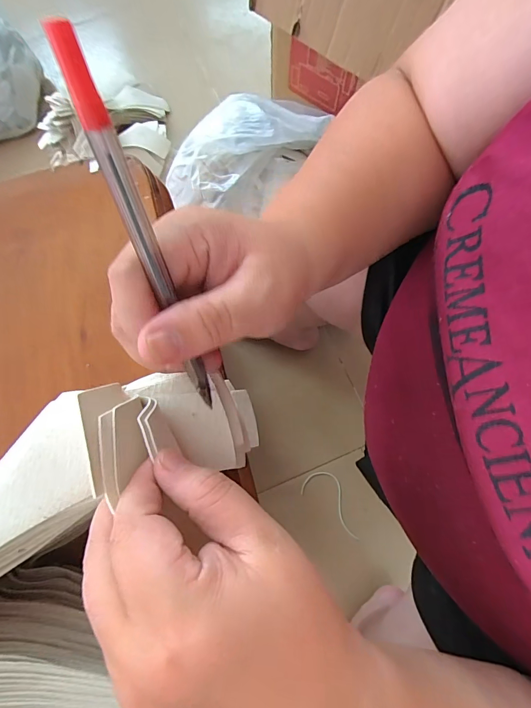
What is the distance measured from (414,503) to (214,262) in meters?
0.215

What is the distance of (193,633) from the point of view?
11.6 centimetres

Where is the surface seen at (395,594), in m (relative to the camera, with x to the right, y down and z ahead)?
(0.211, 0.392, 0.596)

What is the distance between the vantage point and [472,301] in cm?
18.7

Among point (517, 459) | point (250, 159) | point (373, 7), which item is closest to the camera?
point (517, 459)

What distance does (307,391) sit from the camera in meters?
0.719

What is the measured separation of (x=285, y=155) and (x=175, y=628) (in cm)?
72.5

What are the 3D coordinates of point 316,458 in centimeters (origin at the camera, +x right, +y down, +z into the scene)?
(9.7, 19.7, 69.1)

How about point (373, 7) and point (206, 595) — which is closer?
point (206, 595)

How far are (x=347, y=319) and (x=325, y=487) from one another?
41.1cm

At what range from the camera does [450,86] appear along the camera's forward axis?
208 millimetres

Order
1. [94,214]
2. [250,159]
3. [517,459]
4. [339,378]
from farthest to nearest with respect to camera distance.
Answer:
[339,378] > [250,159] > [94,214] > [517,459]

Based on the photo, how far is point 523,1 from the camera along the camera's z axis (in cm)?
16.6

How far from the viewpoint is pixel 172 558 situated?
0.129 metres

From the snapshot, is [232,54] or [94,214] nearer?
[94,214]

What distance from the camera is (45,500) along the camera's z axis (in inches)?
7.06

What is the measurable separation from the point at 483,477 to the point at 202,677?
0.463ft

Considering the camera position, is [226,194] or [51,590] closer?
[51,590]

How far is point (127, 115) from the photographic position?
31.02 inches

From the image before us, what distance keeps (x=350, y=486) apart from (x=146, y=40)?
1.134 meters

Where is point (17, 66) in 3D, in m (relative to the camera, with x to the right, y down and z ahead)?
(-0.514, -0.595, 0.757)

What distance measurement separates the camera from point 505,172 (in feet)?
0.577

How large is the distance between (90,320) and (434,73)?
0.978 feet
